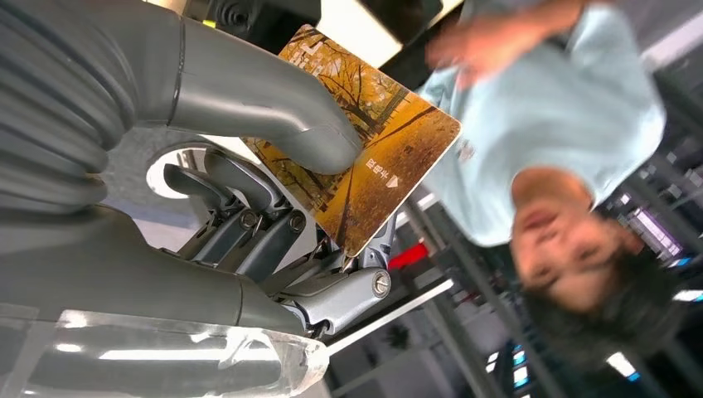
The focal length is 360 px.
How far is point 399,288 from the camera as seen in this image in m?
0.975

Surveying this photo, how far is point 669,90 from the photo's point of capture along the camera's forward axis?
10.028ft

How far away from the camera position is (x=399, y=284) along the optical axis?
1002 millimetres

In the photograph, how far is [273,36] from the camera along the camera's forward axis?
1.355ft

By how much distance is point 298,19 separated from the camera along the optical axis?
0.406 m

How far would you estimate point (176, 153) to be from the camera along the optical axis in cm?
149.9
